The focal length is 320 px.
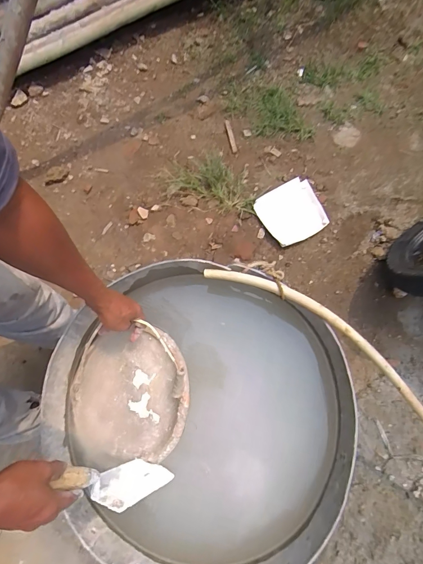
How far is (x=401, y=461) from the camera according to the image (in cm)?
88.3

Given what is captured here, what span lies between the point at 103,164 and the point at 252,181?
2.008 feet

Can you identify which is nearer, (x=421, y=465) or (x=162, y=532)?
(x=162, y=532)

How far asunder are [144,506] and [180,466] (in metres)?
0.095

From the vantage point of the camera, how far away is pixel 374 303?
1039 mm

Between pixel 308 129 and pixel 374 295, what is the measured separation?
0.635 m

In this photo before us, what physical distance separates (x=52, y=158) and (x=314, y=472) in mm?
1428

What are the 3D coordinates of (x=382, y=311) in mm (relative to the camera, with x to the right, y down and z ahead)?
(552, 94, 1029)

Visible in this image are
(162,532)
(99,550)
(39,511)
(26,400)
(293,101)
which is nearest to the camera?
(39,511)

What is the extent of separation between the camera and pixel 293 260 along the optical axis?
109.2 centimetres

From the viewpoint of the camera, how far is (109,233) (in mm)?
1214

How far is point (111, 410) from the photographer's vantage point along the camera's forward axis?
26.65 inches

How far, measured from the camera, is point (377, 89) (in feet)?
4.087

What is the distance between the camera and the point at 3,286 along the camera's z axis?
605 mm

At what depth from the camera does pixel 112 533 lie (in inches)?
23.33

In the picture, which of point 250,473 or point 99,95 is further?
point 99,95

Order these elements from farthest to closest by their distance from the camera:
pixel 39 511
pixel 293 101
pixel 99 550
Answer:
1. pixel 293 101
2. pixel 99 550
3. pixel 39 511

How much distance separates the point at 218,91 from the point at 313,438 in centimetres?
132.5

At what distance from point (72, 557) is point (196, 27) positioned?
84.87 inches

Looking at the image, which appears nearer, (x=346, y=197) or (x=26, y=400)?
(x=26, y=400)

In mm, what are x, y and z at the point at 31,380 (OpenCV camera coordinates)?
(-610, 335, 1094)

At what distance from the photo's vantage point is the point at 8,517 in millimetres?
367

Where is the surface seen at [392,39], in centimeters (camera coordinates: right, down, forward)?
(72.9, -97.3, 130.1)
